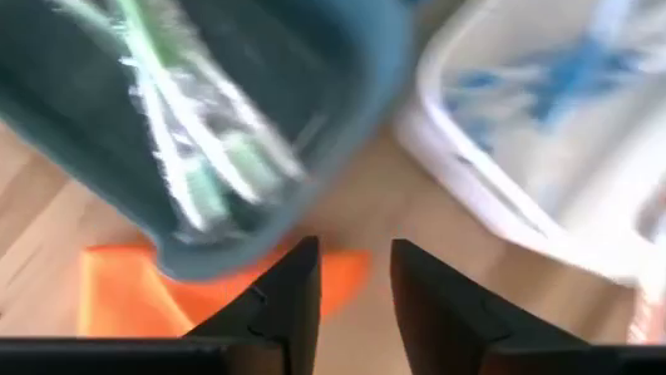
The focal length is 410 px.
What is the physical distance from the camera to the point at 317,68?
228mm

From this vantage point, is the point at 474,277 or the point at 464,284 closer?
the point at 464,284

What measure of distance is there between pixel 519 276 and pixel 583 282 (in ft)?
0.15

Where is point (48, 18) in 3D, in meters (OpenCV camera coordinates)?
(-0.147, -0.087, 0.203)

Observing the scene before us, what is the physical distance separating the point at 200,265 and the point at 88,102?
0.12 meters

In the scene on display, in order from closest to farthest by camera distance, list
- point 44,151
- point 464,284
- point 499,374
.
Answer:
point 499,374 < point 464,284 < point 44,151

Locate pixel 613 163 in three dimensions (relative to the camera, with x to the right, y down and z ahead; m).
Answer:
(0.169, -0.014, 0.249)

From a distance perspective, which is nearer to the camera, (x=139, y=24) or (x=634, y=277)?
(x=139, y=24)

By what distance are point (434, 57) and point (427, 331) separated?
11.7 centimetres

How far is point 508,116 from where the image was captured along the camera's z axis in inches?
8.71

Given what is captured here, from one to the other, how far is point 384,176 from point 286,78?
80 millimetres

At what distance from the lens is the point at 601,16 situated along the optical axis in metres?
0.20

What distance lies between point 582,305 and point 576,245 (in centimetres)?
11.3

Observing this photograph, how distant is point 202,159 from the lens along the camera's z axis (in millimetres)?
161

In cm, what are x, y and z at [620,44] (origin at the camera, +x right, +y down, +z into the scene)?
(15.7, -7.8, 22.5)

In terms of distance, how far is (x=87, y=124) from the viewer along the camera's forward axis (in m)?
0.21

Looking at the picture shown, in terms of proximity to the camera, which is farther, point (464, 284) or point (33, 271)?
point (33, 271)

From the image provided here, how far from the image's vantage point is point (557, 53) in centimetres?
21.9

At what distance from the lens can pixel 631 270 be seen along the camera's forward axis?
0.870ft

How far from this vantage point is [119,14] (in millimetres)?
162

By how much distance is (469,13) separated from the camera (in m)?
0.17

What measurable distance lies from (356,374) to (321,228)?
86mm

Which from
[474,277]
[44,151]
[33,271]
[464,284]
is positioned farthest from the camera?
[474,277]
